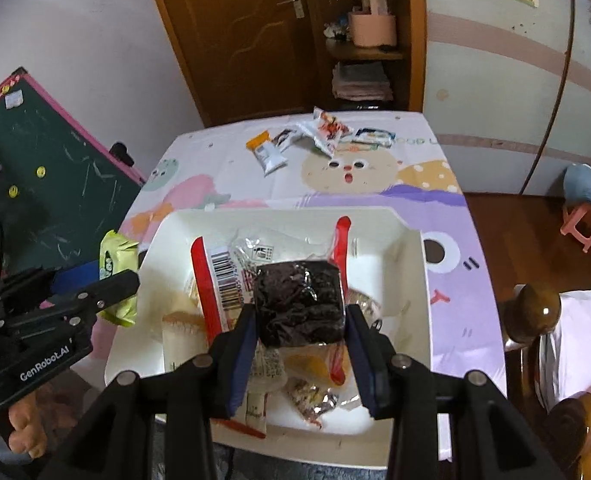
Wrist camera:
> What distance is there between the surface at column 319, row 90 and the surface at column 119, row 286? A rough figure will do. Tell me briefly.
The surface at column 319, row 90 and the surface at column 119, row 286 are 163 cm apart.
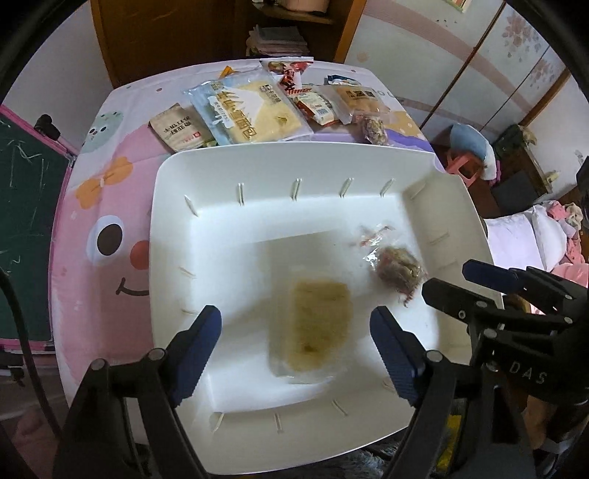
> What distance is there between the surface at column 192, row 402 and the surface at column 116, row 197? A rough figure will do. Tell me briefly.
The surface at column 192, row 402 and the surface at column 116, row 197 are 26 cm apart.
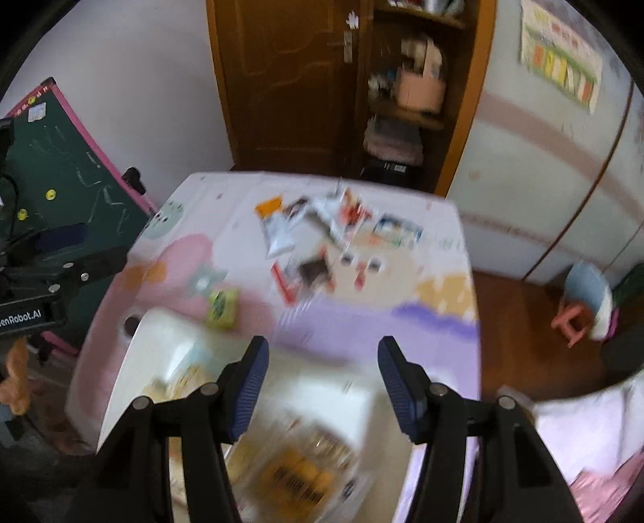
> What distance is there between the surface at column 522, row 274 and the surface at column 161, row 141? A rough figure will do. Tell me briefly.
The surface at column 522, row 274 and the surface at column 161, row 141 are 207 cm apart.
